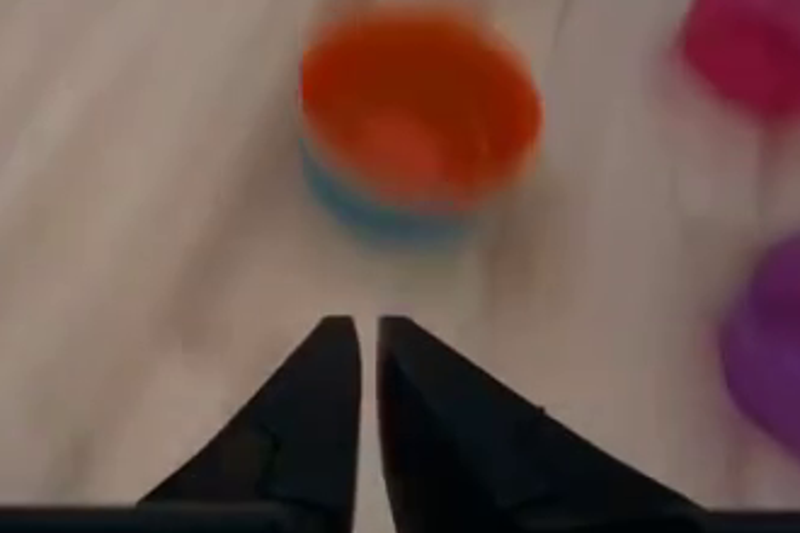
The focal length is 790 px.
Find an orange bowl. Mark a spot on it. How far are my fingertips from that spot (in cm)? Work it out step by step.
Where the fingertips would meet: at (376, 360), depth ≈ 11.0 cm
Orange bowl: at (420, 90), depth ≈ 42.4 cm
Ahead = object depth - fingertip depth = 42.4 - 11.0 = 31.4 cm
Right of the fingertips ≈ 5.3 cm
Down from the fingertips ≈ -9.1 cm
Distance = sqrt(ahead^2 + right^2 + down^2) = sqrt(31.4^2 + 5.3^2 + (-9.1)^2) = 33.1 cm
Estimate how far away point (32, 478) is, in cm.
32.6
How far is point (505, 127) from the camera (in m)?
0.395
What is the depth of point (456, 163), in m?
0.406
